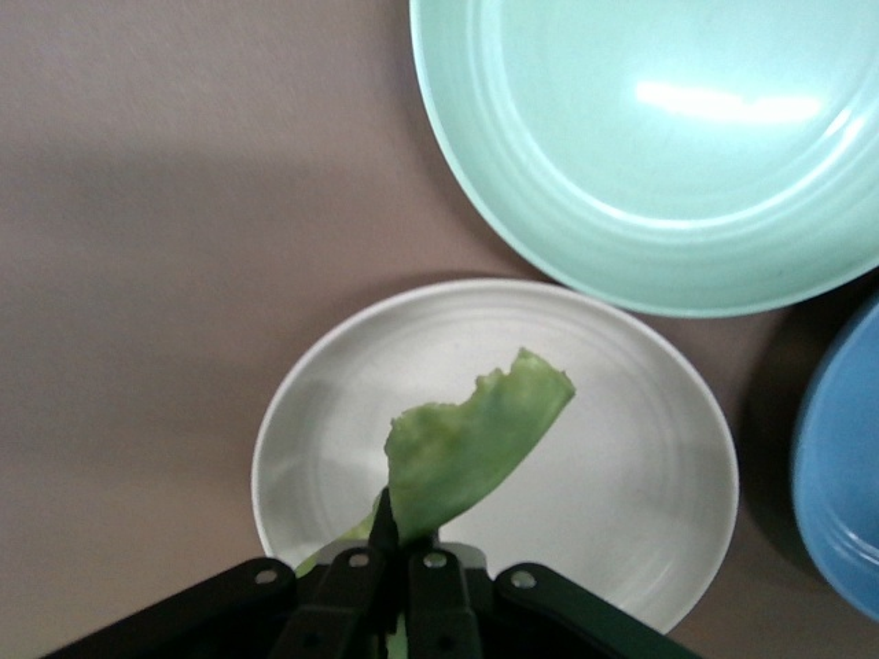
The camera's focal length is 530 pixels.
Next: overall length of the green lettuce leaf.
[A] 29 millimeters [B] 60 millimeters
[B] 60 millimeters
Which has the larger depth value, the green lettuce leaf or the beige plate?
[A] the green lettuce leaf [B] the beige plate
[B] the beige plate
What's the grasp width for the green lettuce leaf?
25 millimeters
